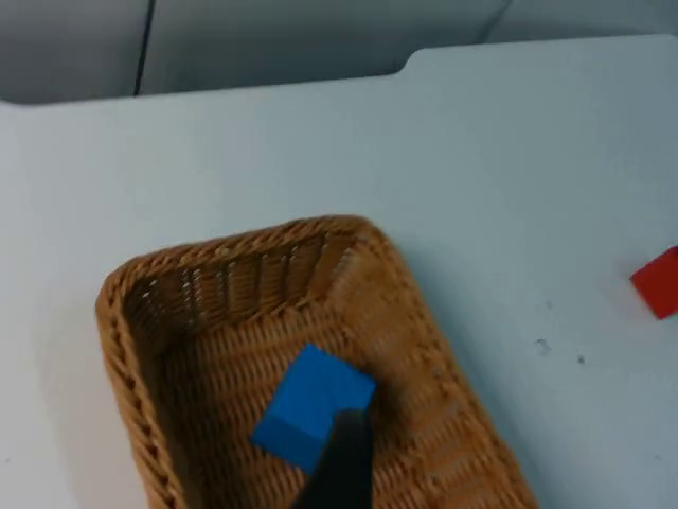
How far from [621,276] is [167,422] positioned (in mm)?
426

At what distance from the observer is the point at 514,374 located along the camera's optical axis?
498 millimetres

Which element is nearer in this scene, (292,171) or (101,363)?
(101,363)

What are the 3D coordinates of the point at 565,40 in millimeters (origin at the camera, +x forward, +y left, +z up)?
(775, -262, 266)

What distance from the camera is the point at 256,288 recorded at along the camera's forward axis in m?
0.42

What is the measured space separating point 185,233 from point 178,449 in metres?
0.16

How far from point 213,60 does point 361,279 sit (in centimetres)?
28.1

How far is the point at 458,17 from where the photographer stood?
70.3 cm

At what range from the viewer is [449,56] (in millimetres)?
676

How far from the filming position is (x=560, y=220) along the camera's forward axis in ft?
1.99

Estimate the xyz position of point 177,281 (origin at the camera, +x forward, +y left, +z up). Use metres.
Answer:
(0.380, 0.097, -0.009)

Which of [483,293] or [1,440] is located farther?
[483,293]

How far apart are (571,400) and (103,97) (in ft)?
1.53

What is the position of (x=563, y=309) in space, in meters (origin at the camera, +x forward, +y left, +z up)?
(0.550, -0.185, -0.036)

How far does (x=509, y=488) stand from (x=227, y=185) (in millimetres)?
289

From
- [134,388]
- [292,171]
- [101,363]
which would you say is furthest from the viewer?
[292,171]

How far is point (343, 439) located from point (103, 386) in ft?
1.07

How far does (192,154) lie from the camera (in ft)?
1.63

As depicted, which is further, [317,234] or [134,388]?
[317,234]

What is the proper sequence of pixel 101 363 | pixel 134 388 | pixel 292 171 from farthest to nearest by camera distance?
pixel 292 171
pixel 101 363
pixel 134 388

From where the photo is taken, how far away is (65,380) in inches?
15.14

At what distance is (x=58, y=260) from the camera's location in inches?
16.48

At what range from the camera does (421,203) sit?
556 mm
